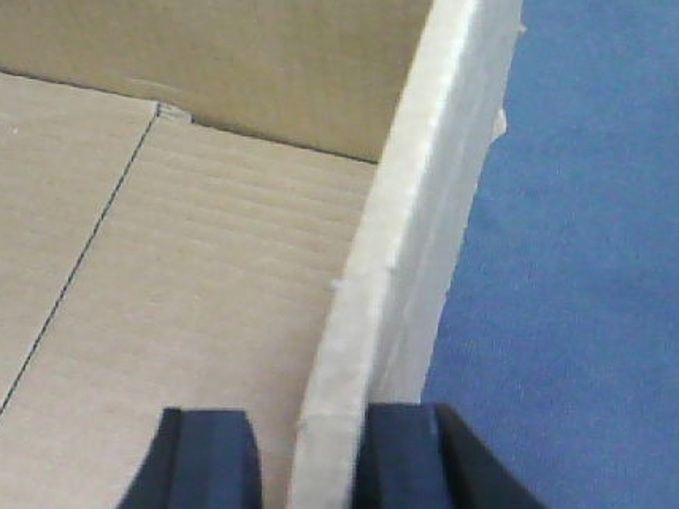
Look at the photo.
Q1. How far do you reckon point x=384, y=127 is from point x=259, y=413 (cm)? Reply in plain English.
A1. 13.2 centimeters or so.

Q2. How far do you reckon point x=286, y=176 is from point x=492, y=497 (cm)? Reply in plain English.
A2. 26.8 centimeters or so.

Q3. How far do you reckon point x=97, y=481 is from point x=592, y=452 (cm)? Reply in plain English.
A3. 31.7 centimeters or so.

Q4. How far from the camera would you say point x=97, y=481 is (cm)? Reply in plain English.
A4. It's roughly 28.6 centimeters from the lens.

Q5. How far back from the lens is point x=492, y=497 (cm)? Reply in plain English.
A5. Depth: 8.7 centimeters.

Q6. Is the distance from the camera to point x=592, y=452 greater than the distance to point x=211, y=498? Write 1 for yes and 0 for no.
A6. 1

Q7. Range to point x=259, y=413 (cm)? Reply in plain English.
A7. The camera is 29.4 centimeters from point x=259, y=413.

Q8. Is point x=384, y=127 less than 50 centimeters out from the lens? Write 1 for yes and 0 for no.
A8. 1

